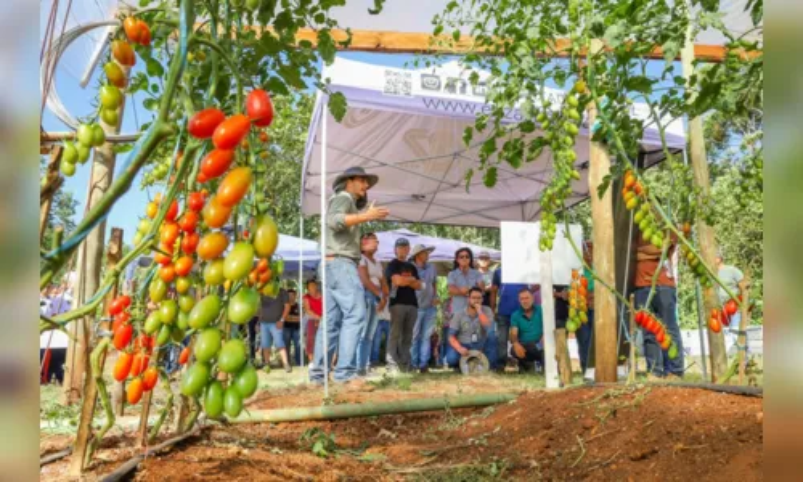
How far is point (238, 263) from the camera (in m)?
0.59
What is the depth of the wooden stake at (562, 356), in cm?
335.9
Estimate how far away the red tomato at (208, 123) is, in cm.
54.6
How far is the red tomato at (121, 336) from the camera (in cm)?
110.7
